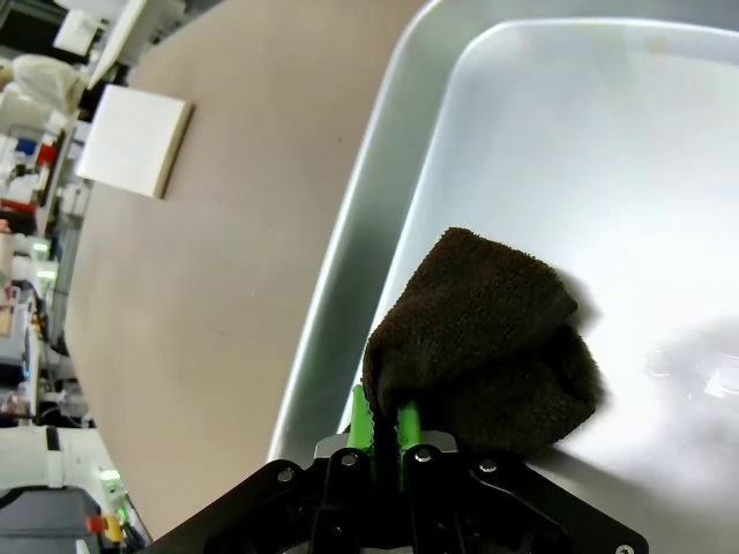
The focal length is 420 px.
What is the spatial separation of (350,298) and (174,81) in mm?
465

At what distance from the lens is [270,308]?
242mm

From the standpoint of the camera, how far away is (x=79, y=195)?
1.884 metres

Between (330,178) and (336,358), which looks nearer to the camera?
(336,358)

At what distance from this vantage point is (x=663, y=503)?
0.099 m

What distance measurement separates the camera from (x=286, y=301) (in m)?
0.233

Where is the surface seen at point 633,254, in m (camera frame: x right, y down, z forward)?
(0.088, -0.010, 0.122)

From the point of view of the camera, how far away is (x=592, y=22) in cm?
13.6

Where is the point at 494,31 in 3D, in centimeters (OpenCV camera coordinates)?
(5.8, -11.8, 16.6)

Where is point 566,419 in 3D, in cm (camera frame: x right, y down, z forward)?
(6.1, 4.2, 11.8)

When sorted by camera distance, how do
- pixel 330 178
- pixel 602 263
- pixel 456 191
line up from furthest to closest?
pixel 330 178
pixel 456 191
pixel 602 263

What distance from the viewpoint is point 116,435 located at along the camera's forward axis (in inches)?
16.16

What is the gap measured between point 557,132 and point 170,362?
1.067 ft

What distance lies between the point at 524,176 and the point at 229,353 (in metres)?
0.208

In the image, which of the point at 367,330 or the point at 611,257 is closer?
the point at 611,257

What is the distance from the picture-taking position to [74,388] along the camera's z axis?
71.77 inches

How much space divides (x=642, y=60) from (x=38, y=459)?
858 millimetres

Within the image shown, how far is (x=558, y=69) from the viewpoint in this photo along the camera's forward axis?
0.482ft

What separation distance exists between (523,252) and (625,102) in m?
0.072

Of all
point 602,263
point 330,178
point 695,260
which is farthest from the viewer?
point 330,178

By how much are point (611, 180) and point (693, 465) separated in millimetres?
101

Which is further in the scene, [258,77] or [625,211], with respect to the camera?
[258,77]

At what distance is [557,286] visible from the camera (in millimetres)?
122
